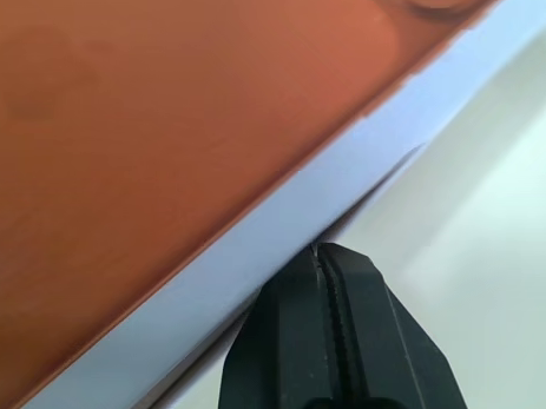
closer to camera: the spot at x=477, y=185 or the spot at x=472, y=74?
The spot at x=472, y=74.

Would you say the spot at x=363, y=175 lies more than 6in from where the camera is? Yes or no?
No

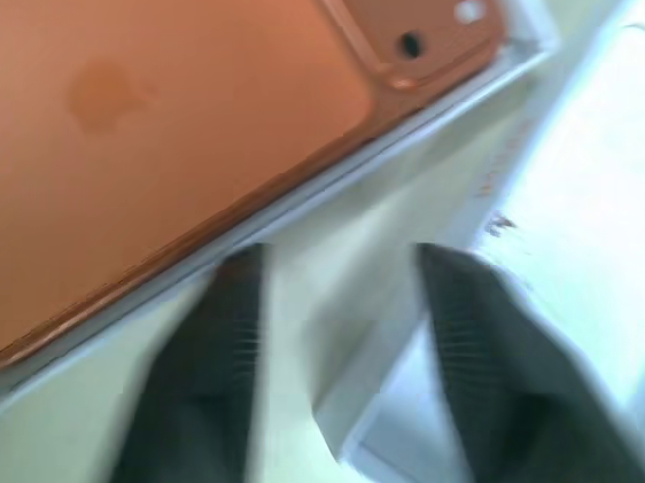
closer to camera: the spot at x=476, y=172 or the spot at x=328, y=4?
The spot at x=328, y=4.

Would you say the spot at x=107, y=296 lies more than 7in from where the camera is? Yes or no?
No

